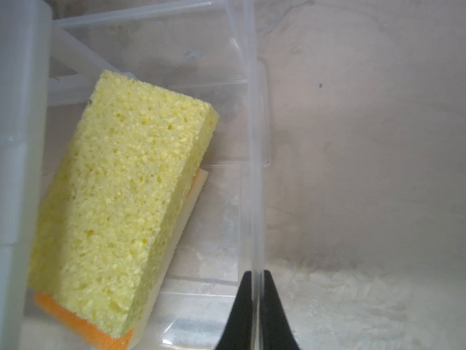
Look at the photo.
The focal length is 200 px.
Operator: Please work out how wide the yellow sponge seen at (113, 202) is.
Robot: 7.5 cm
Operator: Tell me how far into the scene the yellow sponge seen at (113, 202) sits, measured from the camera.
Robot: 10.7 cm
